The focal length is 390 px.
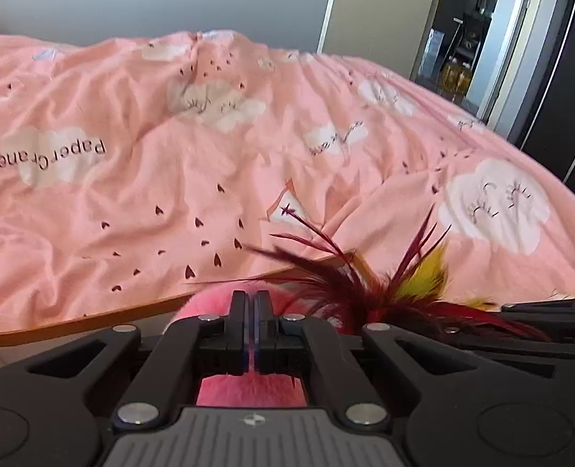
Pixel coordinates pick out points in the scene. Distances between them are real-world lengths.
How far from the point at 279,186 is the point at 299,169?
6.8 centimetres

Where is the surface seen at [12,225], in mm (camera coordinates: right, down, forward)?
(-325, -5, 378)

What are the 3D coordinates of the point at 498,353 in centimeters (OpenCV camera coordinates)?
(7.9, 4.5, 12.5)

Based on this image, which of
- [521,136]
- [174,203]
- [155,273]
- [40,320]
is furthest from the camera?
[521,136]

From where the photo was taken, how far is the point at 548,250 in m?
0.507

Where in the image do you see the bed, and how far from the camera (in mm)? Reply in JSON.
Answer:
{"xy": [95, 182], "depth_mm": 475}

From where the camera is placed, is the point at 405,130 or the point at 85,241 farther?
the point at 405,130

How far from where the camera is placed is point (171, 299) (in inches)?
10.02

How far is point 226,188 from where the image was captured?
0.535 m

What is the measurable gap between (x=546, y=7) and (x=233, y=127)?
187.7 cm

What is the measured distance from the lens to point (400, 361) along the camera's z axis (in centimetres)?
7.9

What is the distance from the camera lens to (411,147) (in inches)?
29.21

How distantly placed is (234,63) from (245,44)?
8.06 inches

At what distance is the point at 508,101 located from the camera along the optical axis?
1.816 metres

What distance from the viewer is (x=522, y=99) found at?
5.661 ft

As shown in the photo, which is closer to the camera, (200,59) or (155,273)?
(155,273)

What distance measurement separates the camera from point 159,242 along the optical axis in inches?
17.53

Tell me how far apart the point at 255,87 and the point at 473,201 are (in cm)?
54.1
